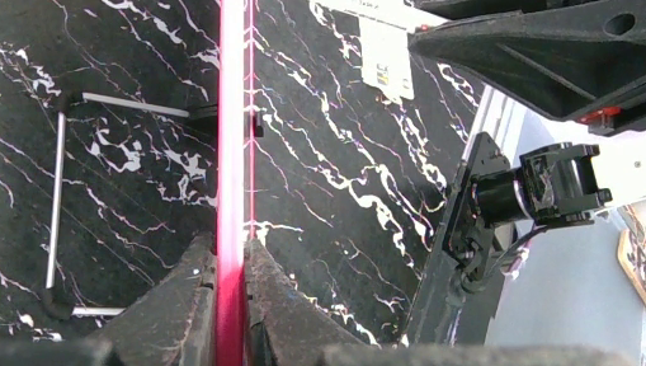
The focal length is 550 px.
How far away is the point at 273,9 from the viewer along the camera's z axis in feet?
1.76

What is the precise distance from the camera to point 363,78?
2.007 feet

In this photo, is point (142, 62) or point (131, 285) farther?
point (142, 62)

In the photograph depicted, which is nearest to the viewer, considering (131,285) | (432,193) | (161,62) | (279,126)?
(131,285)

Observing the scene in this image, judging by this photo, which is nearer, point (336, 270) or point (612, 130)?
point (612, 130)

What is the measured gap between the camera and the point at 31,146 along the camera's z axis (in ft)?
1.11

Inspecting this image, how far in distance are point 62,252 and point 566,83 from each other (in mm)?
299

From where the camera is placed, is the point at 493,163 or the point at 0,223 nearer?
the point at 0,223

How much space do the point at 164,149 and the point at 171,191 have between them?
1.31 inches

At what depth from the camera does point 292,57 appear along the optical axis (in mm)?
540

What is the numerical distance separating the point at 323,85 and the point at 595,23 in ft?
1.19

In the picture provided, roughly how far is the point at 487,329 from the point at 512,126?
1.005 feet

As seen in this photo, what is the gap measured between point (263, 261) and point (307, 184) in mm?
399

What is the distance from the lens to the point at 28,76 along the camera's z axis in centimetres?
34.7

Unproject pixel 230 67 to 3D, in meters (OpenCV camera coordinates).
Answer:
(-0.023, -0.028, 0.134)

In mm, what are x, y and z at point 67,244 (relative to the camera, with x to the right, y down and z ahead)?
(-168, 41, 342)

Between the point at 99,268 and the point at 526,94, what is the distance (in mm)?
276

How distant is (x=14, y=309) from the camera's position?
0.31 metres

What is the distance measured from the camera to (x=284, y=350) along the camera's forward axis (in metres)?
0.07

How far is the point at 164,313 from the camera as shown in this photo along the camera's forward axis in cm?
8.5

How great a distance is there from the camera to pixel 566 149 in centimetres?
60.9

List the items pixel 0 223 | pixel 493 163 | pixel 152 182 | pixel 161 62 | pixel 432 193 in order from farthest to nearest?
pixel 493 163 → pixel 432 193 → pixel 161 62 → pixel 152 182 → pixel 0 223

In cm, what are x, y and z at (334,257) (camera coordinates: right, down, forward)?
(0.9, 6.9, 51.7)
